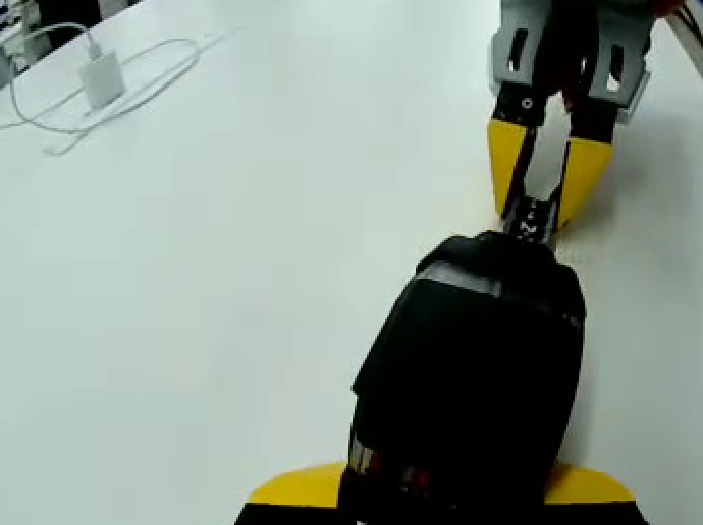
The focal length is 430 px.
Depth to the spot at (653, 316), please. 16.5 centimeters
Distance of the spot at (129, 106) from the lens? 38.3 centimeters
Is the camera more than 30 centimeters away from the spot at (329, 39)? yes
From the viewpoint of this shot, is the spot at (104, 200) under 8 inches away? no
